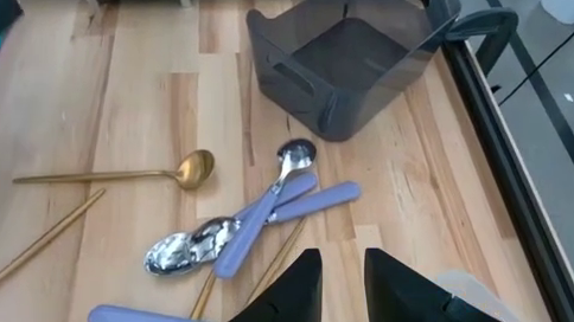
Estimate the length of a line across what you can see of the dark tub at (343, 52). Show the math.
Real span: about 19.7 cm
Opposite edges: (260, 88), (448, 23)
Span in the image = sqrt((448 - 260)^2 + (88 - 23)^2) = 199 px
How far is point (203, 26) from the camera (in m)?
0.453
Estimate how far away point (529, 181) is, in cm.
37.3
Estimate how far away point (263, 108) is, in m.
0.404
